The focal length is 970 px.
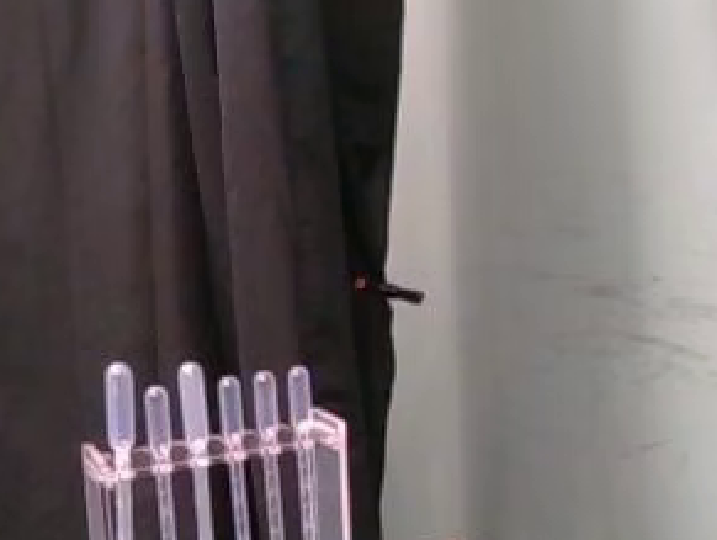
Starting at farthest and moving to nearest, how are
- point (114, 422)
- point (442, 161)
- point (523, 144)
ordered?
point (442, 161)
point (523, 144)
point (114, 422)

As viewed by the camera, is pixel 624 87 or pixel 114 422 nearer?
pixel 114 422

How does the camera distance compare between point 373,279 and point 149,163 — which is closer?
point 149,163

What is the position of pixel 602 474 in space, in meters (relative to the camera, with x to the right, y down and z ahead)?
(0.275, 0.231, 1.080)

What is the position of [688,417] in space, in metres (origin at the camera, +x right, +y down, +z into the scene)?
(0.321, 0.144, 0.930)

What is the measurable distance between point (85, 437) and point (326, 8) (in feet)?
2.01

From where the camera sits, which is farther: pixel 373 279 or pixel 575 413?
pixel 373 279

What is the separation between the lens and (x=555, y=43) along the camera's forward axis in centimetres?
109.3

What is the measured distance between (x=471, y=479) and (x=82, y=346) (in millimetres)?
585

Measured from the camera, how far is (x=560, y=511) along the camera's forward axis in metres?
1.18

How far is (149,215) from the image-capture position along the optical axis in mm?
1134

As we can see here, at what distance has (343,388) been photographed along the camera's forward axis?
0.99 m

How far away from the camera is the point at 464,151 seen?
4.350ft

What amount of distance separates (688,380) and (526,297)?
312mm

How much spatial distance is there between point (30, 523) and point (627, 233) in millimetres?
813

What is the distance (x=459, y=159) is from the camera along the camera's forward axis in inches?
52.96

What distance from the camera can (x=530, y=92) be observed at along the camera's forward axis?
1.15 metres

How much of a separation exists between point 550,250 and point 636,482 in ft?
0.94

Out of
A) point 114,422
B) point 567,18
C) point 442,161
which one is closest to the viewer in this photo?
point 114,422

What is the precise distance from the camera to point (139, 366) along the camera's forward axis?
116.6 cm

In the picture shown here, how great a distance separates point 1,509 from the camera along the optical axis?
1.22 metres

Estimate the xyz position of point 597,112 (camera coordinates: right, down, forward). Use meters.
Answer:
(0.254, -0.167, 1.027)

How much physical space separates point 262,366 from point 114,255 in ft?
1.01
